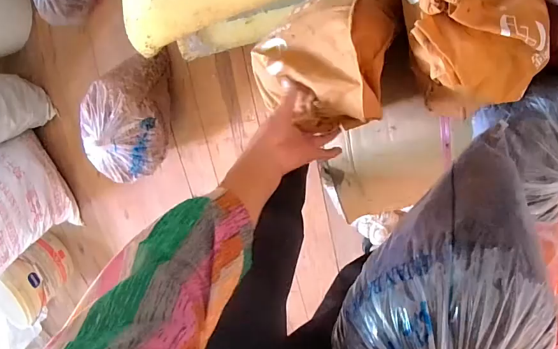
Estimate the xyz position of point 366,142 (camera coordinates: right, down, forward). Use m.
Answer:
(0.147, -0.055, 0.650)

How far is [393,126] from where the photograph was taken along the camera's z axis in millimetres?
625

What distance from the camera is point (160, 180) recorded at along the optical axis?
124.6 centimetres

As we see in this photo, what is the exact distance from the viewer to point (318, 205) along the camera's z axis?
109.8cm

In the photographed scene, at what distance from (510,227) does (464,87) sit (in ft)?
0.538

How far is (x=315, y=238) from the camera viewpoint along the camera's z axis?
1.157 metres

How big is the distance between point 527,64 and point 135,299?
1.614 ft

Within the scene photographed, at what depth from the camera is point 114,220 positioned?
1.389 meters

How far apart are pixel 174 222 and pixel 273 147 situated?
6.79 inches

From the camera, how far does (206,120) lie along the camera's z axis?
1.083m

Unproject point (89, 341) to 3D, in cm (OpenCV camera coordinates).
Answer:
(-12.0, 9.8, 20.4)

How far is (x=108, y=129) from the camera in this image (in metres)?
0.916

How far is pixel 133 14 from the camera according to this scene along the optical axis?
1.953 ft

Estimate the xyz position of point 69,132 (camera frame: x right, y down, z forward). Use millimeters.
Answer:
(-779, -170, 1299)

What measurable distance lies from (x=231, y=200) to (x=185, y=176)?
809 mm

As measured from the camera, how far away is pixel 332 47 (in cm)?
47.5
